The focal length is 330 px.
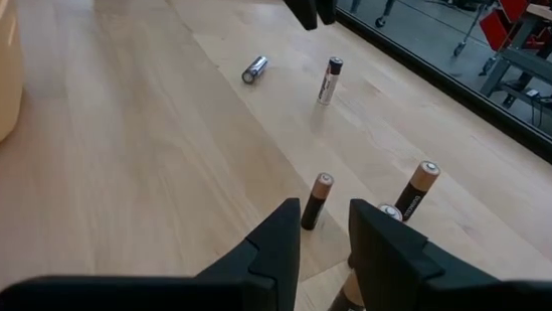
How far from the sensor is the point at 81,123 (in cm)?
24.2

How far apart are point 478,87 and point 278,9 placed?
2.736 meters

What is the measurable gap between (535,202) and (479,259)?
11.6 centimetres

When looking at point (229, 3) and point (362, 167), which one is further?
point (229, 3)

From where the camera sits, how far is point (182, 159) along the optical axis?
0.234 meters

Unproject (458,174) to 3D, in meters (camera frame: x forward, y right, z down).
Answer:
(0.288, 0.167, 0.017)

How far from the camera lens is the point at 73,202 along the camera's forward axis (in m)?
0.190

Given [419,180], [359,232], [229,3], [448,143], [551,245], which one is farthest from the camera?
[229,3]

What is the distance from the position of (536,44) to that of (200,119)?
2741 mm

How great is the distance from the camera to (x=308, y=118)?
0.309 metres

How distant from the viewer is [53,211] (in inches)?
7.21

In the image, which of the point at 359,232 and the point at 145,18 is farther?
the point at 145,18

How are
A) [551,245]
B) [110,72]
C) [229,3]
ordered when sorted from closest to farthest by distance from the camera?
[551,245]
[110,72]
[229,3]

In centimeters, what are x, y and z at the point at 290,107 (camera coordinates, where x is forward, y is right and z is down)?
(31.9, 1.4, -4.7)

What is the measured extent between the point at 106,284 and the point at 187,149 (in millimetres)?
212

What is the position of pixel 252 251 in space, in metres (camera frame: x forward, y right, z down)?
(0.069, -0.005, 0.020)

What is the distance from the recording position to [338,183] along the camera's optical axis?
0.246m

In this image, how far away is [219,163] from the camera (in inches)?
9.34

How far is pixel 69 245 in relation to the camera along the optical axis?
0.170m

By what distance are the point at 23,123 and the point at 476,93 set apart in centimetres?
46.6

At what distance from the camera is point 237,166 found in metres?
0.239

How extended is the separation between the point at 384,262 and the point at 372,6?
11.989ft

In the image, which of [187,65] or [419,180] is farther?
[187,65]
